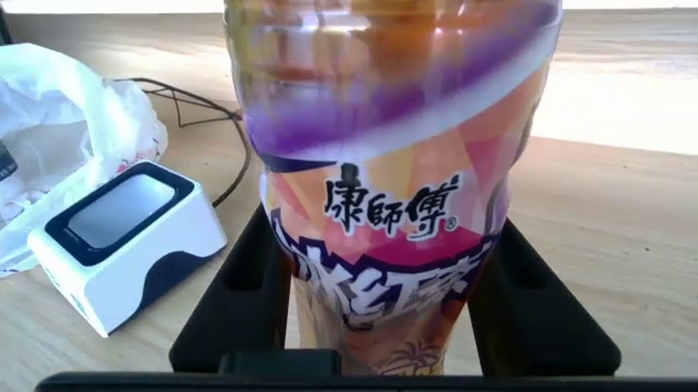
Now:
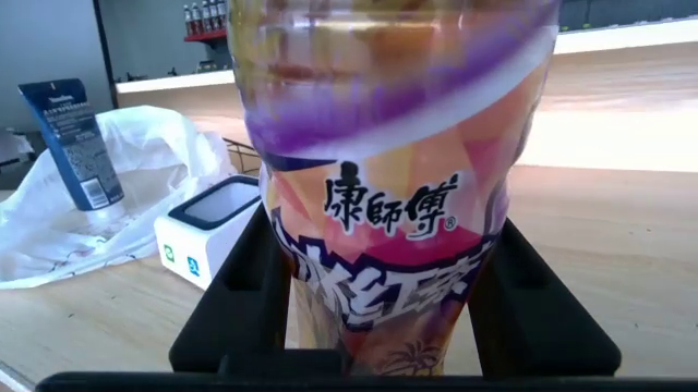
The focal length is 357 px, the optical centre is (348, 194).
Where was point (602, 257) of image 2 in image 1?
[591, 291]
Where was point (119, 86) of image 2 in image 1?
[6, 5]
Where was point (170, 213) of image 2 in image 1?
[47, 227]
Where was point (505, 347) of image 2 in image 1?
on the gripper
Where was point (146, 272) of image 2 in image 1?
[30, 297]
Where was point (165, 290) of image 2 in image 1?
[49, 329]
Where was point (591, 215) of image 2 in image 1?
[583, 220]
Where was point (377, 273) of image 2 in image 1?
moved
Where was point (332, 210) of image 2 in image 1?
moved
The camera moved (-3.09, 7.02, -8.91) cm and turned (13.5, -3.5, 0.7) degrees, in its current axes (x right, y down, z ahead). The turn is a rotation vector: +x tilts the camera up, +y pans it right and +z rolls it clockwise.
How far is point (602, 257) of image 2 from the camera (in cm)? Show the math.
Same point in image 1: (591, 291)
Lens distortion: small
With the camera's turn undone = (591, 291) rotated by (-13.5, 3.5, -0.7) degrees = (654, 393)
Parallax in y = 393 − 257 = 136 px
Pixels from centre = 393 − 194 = 199 px
Depth = (focal length × move down − pixels from centre × move ahead) ÷ parallax = (357 × 7.02 − 199 × (-8.91)) ÷ 136 = (2506.14 − (-1773.09)) ÷ 136 = 4279.23 ÷ 136 = 31.5 cm
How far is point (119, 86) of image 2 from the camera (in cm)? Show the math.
Same point in image 1: (6, 5)
Lens distortion: small
With the camera's turn undone = (6, 5) rotated by (-13.5, 3.5, -0.7) degrees = (70, 112)
Parallax in x = 70 − 119 = -49 px
Pixels from centre = 70 − 348 = -278 px
Depth = (focal length × move right − pixels from centre × move ahead) ÷ parallax = (357 × (-3.09) − (-278) × (-8.91)) ÷ (-49) = (-1103.13 − 2476.98) ÷ (-49) = -3580.11 ÷ (-49) = 73.1 cm
